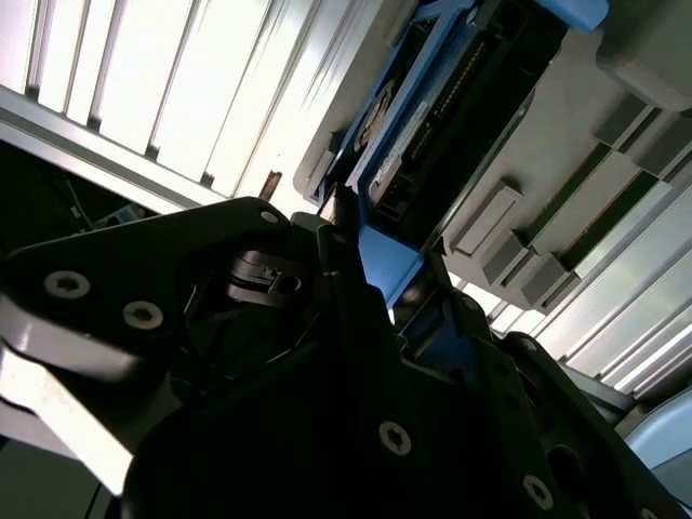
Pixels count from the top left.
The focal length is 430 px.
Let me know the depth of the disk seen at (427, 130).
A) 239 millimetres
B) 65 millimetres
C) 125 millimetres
C)
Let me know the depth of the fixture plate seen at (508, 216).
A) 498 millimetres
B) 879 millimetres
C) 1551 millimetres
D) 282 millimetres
D)
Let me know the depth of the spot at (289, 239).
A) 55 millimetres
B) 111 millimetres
B)
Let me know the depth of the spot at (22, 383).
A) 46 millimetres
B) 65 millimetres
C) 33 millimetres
B)
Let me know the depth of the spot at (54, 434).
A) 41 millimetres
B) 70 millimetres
B)
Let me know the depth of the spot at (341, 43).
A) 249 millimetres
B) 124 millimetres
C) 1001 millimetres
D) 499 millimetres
A)
